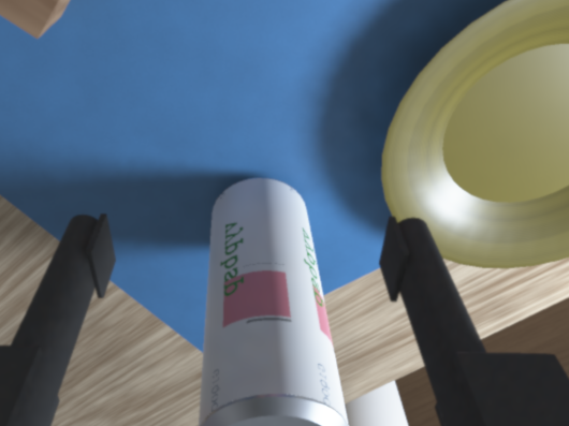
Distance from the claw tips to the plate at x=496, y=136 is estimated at 170 mm.
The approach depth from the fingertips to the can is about 11 mm.
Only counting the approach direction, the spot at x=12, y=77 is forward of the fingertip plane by 109 mm.
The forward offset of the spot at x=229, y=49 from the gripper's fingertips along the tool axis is 111 mm.
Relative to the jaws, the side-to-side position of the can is 8 mm to the right.
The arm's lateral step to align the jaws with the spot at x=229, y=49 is 9 mm to the left.
